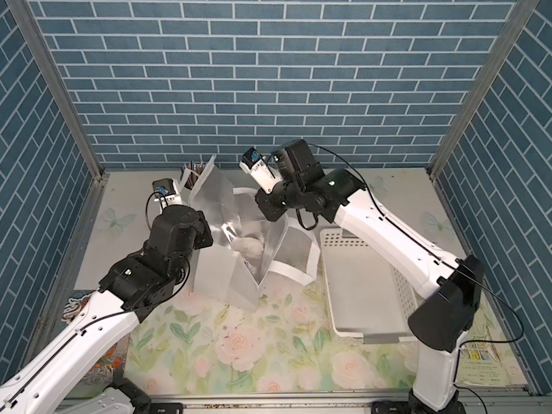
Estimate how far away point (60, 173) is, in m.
1.051
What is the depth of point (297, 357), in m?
0.839
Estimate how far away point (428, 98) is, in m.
1.065
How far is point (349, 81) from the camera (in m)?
1.014
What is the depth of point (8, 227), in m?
0.818
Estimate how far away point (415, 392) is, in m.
0.657
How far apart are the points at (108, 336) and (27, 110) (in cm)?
70.2
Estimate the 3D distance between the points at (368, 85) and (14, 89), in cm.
92.4
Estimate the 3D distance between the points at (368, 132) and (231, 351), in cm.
78.6
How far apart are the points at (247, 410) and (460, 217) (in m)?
0.875
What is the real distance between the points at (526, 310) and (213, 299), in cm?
77.7
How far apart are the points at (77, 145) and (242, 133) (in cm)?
53.6
